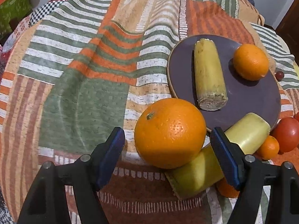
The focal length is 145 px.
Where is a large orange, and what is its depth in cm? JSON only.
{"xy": [170, 133], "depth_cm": 10.4}
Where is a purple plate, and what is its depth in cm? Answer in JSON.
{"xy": [252, 95], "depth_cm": 20.6}
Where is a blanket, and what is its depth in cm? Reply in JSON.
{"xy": [78, 81], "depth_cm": 15.9}
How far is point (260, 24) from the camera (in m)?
0.475
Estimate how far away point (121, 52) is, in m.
0.220
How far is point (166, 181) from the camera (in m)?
0.127
